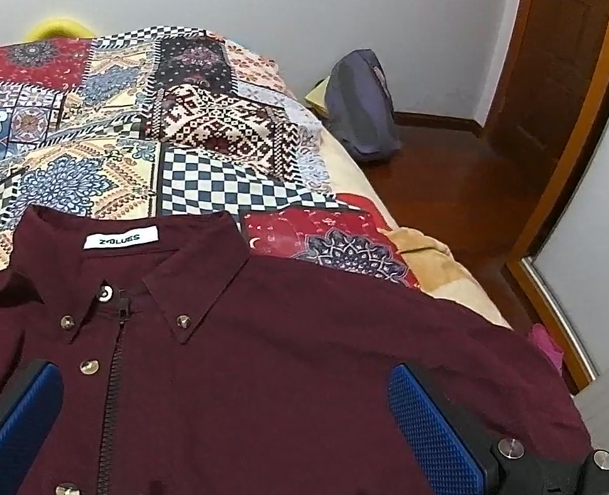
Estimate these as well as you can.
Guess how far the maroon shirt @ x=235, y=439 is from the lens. The distance between the lens and the maroon shirt @ x=235, y=439 is 20.6 cm.
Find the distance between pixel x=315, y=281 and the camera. The depth of pixel x=315, y=281 is 33.8 cm.
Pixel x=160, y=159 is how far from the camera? Pixel x=160, y=159 has a depth from the camera of 43.0 cm.
